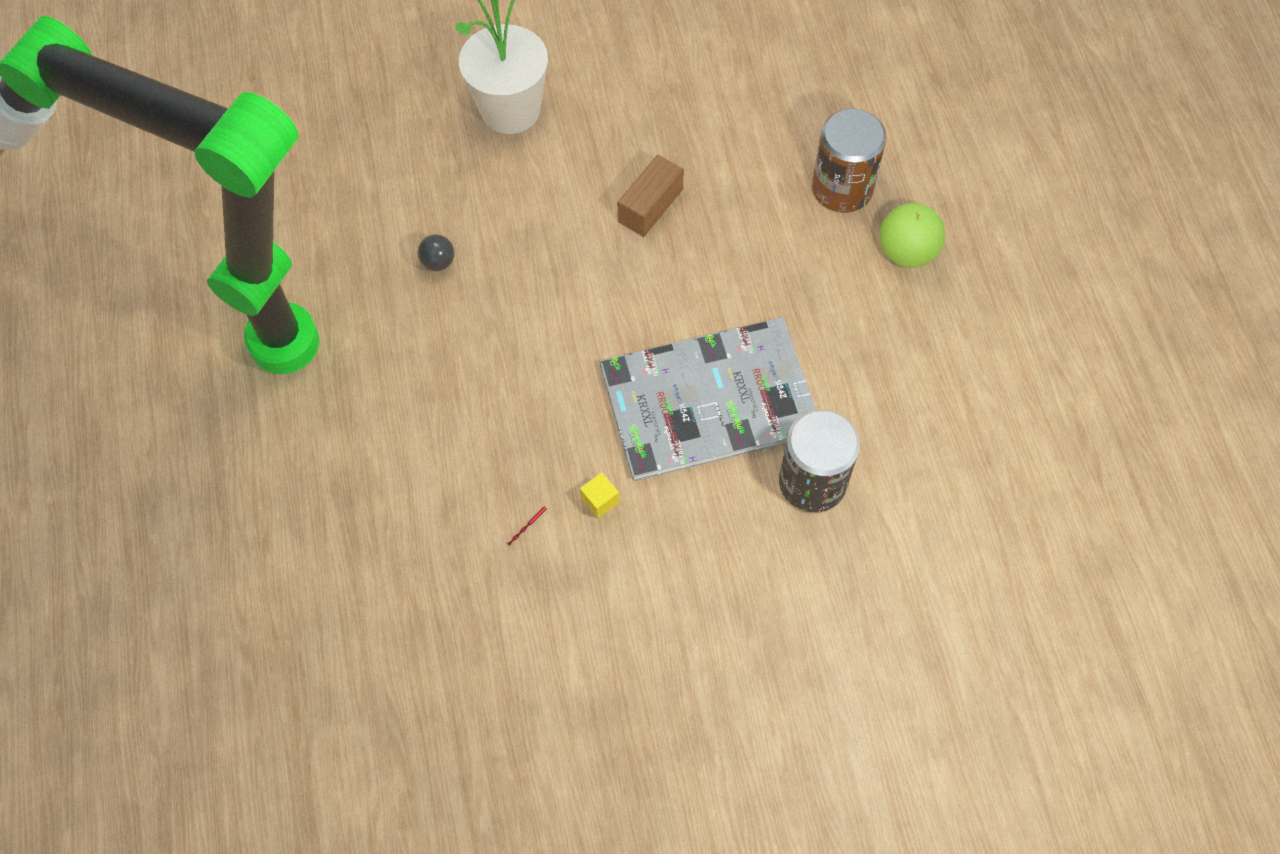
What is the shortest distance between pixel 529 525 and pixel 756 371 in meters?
0.307

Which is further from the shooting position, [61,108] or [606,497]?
[61,108]

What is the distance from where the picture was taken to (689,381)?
1.563 m

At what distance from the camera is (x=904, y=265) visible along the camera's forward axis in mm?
1610

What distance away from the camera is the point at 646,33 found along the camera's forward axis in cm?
178.8

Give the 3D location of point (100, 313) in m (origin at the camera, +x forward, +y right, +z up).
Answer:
(1.620, -0.623, 0.131)

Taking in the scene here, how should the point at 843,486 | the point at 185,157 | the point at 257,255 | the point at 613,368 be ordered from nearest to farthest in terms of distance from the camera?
1. the point at 257,255
2. the point at 843,486
3. the point at 613,368
4. the point at 185,157

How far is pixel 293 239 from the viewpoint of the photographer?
1661 mm

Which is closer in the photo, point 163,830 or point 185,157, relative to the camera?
point 163,830

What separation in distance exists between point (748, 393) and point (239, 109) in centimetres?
63.6

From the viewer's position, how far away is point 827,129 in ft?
5.210

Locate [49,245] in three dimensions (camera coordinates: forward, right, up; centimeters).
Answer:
(166.0, -69.8, 21.5)

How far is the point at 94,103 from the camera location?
4.251 feet

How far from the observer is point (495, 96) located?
163.5 cm

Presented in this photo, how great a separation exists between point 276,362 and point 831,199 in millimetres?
664

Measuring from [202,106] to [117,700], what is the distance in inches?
24.25

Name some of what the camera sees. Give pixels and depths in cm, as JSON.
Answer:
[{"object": "can", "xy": [848, 160], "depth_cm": 157.4}]

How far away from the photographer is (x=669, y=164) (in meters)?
1.649
